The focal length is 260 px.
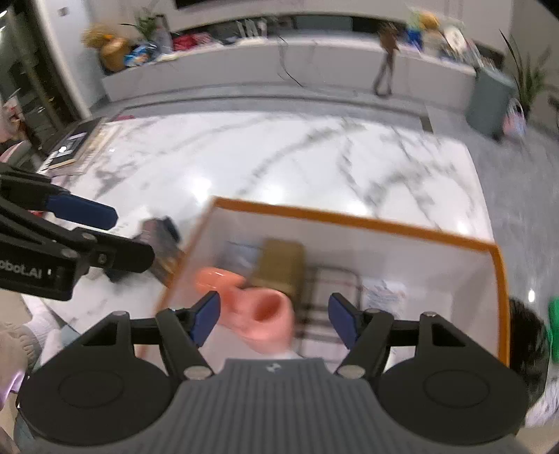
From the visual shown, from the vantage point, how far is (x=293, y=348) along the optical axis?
0.269m

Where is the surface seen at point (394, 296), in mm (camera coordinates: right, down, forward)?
(146, 73, 286)

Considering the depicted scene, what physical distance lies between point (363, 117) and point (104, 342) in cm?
144.0

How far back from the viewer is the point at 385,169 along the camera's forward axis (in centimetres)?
41.7

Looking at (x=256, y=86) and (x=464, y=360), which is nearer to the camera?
(x=464, y=360)

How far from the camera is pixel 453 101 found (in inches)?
46.18

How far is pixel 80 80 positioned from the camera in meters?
1.639

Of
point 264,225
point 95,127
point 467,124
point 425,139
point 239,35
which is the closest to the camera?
point 264,225

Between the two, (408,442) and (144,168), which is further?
(144,168)

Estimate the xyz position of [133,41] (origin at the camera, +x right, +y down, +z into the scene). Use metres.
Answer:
(-1.226, -1.701, 1.536)

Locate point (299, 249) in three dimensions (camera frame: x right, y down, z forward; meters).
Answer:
(0.027, 0.014, 0.277)

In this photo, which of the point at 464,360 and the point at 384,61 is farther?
the point at 384,61

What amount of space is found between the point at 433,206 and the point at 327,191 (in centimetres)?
17.9

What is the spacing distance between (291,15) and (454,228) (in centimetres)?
176.6

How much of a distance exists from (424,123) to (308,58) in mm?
791

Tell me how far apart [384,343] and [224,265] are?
9.52 inches

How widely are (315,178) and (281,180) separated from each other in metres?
0.057

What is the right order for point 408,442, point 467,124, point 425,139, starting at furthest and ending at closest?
point 467,124 > point 425,139 > point 408,442

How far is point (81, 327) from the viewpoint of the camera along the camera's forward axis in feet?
1.012

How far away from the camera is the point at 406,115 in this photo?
1222mm

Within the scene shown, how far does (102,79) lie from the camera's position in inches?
68.03

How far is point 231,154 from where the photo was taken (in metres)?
0.485

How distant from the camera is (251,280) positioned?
10.40 inches
